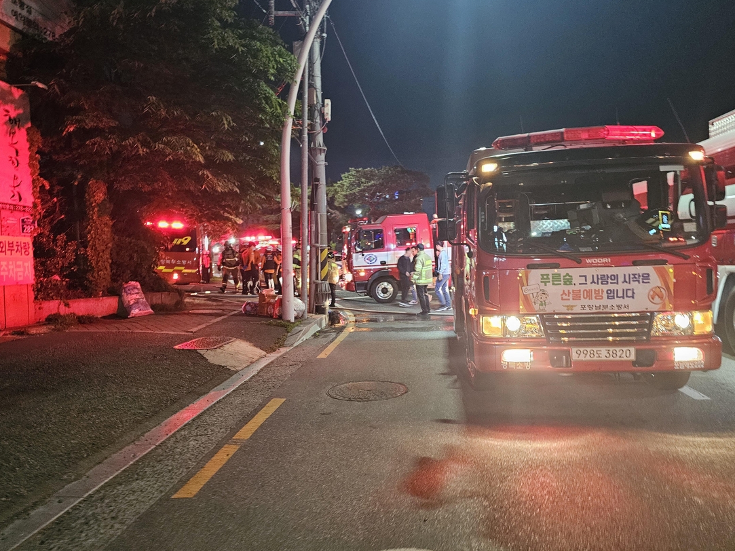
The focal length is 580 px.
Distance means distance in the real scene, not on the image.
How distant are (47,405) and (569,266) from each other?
5.34 meters

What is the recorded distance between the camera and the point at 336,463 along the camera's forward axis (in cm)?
448

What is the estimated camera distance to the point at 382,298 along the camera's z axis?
19.0m

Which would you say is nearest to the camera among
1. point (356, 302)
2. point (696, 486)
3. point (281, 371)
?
point (696, 486)

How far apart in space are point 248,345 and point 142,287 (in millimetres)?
5835

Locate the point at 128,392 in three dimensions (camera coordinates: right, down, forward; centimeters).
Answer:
(-267, 131, 659)

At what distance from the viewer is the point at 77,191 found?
41.7 feet

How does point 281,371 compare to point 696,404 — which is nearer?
point 696,404

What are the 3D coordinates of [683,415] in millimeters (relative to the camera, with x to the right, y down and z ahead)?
(2939, 1304, 5363)

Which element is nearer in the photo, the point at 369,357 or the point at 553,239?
the point at 553,239

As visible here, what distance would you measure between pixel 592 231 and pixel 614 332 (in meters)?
1.03

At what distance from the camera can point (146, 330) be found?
11012 millimetres

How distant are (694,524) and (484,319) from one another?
8.57ft

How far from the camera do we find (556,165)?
18.7ft

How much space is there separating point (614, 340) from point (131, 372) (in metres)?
5.70

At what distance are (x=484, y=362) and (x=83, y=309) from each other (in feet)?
31.1

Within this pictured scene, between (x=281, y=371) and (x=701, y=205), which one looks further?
(x=281, y=371)

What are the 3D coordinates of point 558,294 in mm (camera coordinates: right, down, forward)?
(1789, 175, 5406)

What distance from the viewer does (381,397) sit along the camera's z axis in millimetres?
6413

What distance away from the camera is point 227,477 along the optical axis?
4321 mm

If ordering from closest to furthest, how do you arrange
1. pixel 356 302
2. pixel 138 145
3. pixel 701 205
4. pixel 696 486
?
pixel 696 486 → pixel 701 205 → pixel 138 145 → pixel 356 302

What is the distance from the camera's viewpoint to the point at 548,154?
573 cm

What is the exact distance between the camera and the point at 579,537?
3203 millimetres
